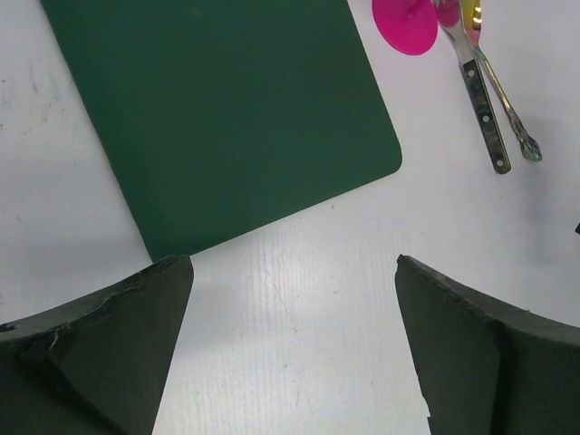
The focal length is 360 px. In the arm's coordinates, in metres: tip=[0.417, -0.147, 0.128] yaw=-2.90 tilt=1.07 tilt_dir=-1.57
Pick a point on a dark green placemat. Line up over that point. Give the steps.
Dark green placemat: pixel (238, 113)
Going straight down, the gripper lands at: (230, 266)
Error right in the image ≈ 0.000 m
Error up in the image ≈ 0.108 m
Image right, in the arm's axes = (cos(yaw), sin(yaw)) = (cos(-2.90), sin(-2.90)) = (-0.971, -0.239)
Image up, in the arm's axes = (-sin(yaw), cos(yaw)) = (0.239, -0.971)
Move = error right × image right + error up × image up = 0.000 × (-0.971, -0.239) + 0.108 × (0.239, -0.971) = (0.026, -0.105) m
New position = tip + move = (0.417, -0.147) + (0.026, -0.105) = (0.443, -0.252) m
Length of the move = √(0.026² + (-0.105)²) = 0.108 m
Already lined up (within 0.02 m)? 0.108 ≥ 0.02, so no
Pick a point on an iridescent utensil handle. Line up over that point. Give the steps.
Iridescent utensil handle: pixel (530, 149)
Going straight down, the gripper lands at: (230, 266)
Error right in the image ≈ 0.317 m
Error up in the image ≈ 0.128 m
Image right, in the arm's axes = (cos(yaw), sin(yaw)) = (cos(-2.90), sin(-2.90)) = (-0.971, -0.239)
Image up, in the arm's axes = (-sin(yaw), cos(yaw)) = (0.239, -0.971)
Move = error right × image right + error up × image up = 0.317 × (-0.971, -0.239) + 0.128 × (0.239, -0.971) = (-0.277, -0.200) m
New position = tip + move = (0.417, -0.147) + (-0.277, -0.200) = (0.140, -0.347) m
Length of the move = √((-0.277)² + (-0.200)²) = 0.342 m
Already lined up (within 0.02 m)? 0.342 ≥ 0.02, so no
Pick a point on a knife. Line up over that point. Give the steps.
Knife: pixel (500, 162)
Going straight down, the gripper lands at: (230, 266)
Error right in the image ≈ 0.264 m
Error up in the image ≈ 0.105 m
Image right, in the arm's axes = (cos(yaw), sin(yaw)) = (cos(-2.90), sin(-2.90)) = (-0.971, -0.239)
Image up, in the arm's axes = (-sin(yaw), cos(yaw)) = (0.239, -0.971)
Move = error right × image right + error up × image up = 0.264 × (-0.971, -0.239) + 0.105 × (0.239, -0.971) = (-0.231, -0.165) m
New position = tip + move = (0.417, -0.147) + (-0.231, -0.165) = (0.186, -0.312) m
Length of the move = √((-0.231)² + (-0.165)²) = 0.284 m
Already lined up (within 0.02 m)? 0.284 ≥ 0.02, so no
